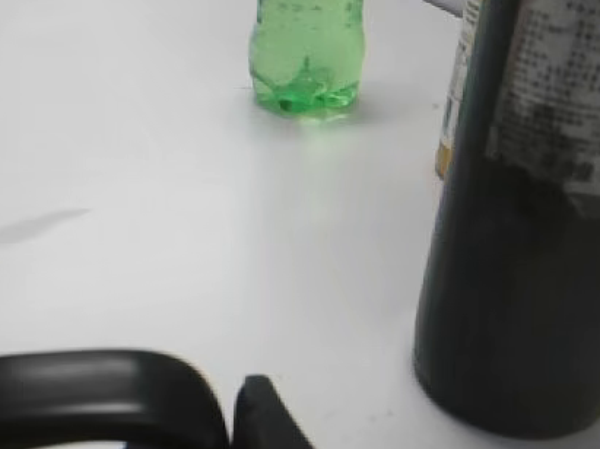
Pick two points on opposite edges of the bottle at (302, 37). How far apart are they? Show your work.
Physical span: about 6.0 cm
Opposite edges: (253, 36), (364, 40)
Span in the image = sqrt((364 - 253)^2 + (40 - 36)^2) = 111 px
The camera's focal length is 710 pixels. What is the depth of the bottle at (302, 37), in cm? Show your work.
Distance = focal length * physical span / span in the image = 710 * 6.0 / 111 = 38.4 cm
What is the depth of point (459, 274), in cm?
18.7
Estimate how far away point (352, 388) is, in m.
0.221
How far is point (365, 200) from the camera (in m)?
0.321
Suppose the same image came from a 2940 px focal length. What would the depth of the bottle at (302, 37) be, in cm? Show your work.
Distance = focal length * physical span / span in the image = 2940 * 6.0 / 111 = 158.9 cm
